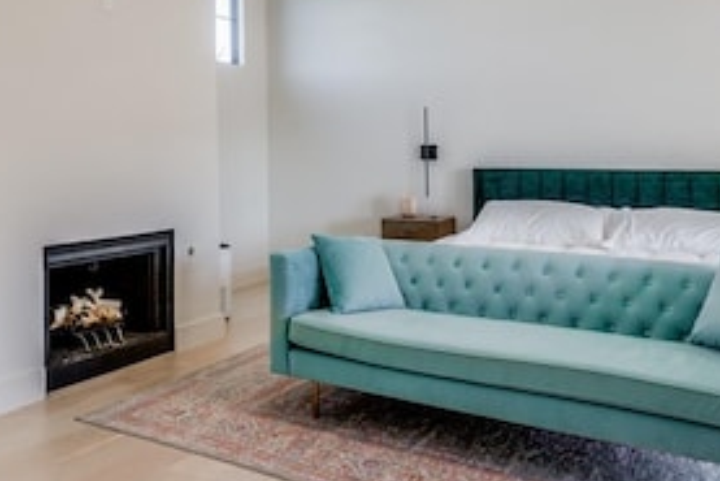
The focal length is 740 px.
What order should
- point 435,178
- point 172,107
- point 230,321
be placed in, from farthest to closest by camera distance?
point 435,178, point 230,321, point 172,107

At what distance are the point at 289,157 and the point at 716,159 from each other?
330 centimetres

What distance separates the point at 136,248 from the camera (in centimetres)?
418

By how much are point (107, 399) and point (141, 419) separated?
37 cm

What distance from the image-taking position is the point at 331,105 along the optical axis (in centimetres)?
663

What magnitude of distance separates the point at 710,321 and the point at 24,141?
3079 mm

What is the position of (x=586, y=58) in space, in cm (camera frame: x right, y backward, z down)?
(163, -582, -139)

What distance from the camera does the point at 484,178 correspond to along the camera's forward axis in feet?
20.0

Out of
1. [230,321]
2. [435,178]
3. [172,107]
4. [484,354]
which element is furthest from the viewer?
[435,178]

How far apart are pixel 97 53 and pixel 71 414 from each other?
6.20ft

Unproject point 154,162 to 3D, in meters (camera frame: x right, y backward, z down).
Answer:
(-1.24, -4.29, -0.47)

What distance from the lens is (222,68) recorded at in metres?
6.36

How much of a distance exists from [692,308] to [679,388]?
732 mm

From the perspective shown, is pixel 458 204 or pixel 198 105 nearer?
pixel 198 105

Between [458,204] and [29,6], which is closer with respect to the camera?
[29,6]

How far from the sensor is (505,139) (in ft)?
20.0

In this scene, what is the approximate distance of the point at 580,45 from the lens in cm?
582

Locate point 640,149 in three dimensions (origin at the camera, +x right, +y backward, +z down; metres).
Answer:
(1.94, -5.75, -0.69)

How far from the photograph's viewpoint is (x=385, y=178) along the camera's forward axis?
651 centimetres

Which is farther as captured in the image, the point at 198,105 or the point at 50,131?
the point at 198,105

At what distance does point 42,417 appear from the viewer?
11.2 feet

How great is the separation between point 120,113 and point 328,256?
1.46 meters

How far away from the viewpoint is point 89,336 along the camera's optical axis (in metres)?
4.18
